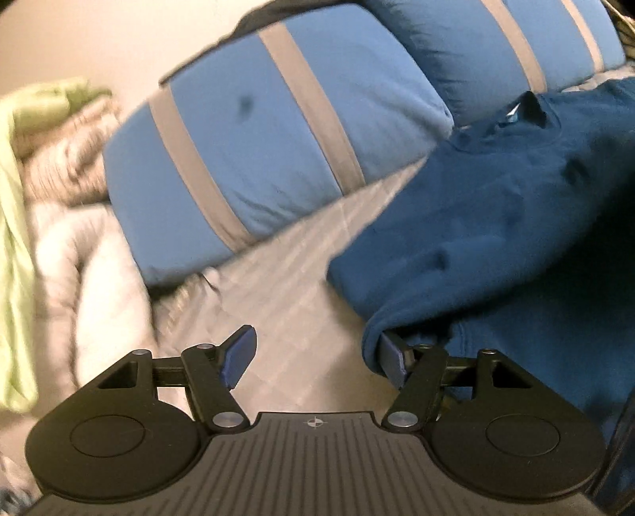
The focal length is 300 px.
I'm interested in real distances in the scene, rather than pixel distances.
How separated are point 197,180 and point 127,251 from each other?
169 mm

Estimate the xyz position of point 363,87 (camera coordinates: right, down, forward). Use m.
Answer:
(0.070, -0.260, 0.369)

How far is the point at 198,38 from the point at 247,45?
1.347ft

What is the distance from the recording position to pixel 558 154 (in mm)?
238

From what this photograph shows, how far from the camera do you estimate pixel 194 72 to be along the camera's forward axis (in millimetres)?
377

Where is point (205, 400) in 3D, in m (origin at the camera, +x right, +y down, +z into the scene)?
(-0.029, 0.035, 0.068)

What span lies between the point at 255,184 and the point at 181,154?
0.131 m

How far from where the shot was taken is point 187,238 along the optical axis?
0.436 meters

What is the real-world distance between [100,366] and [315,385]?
30.1 centimetres

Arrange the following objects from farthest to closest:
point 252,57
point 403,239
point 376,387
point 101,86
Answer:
point 101,86, point 252,57, point 403,239, point 376,387

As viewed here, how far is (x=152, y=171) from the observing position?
40.6cm

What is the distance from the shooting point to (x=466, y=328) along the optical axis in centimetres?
15.1

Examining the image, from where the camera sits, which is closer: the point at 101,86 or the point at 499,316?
the point at 499,316

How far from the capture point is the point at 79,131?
41.0cm

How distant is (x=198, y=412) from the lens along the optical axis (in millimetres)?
65

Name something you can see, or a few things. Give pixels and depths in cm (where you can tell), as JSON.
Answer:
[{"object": "striped blue pillows", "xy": [258, 158], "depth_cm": 40.2}, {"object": "rumpled pale duvet", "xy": [91, 278], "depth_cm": 35.2}, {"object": "bare quilted bed cover", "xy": [286, 286], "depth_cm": 36.7}, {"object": "dark blue sweatshirt", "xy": [495, 206]}]

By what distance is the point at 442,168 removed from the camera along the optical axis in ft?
1.071

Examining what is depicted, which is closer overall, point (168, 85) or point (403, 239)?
point (403, 239)
